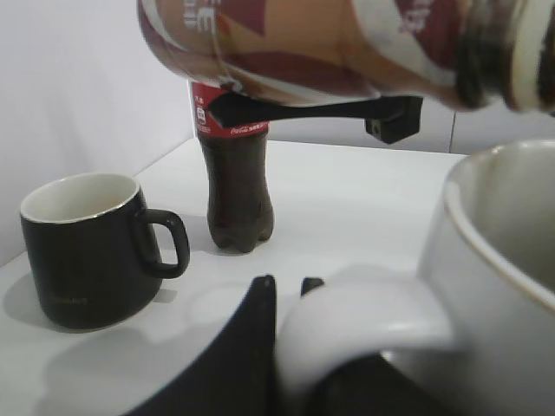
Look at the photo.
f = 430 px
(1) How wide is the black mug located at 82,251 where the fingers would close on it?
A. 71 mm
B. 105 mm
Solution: B
